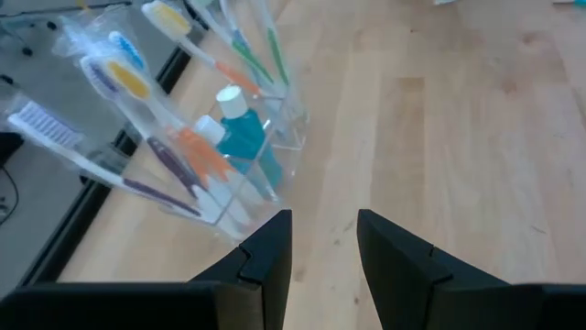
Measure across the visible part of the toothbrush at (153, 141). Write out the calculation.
True size ≈ 11.0 cm
Edge pixels: (82, 58), (195, 190)
Size in pixels = sqrt((195 - 82)^2 + (190 - 58)^2) = 174 px
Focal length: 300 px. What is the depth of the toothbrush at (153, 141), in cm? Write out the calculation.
Depth = focal length * true size / size in pixels = 300 * 11.0 / 174 = 19.0 cm
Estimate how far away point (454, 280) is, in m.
0.059
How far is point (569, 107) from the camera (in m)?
0.284
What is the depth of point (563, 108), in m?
0.284
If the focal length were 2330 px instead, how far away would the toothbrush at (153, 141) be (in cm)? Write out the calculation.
Depth = focal length * true size / size in pixels = 2330 * 11.0 / 174 = 147.3 cm
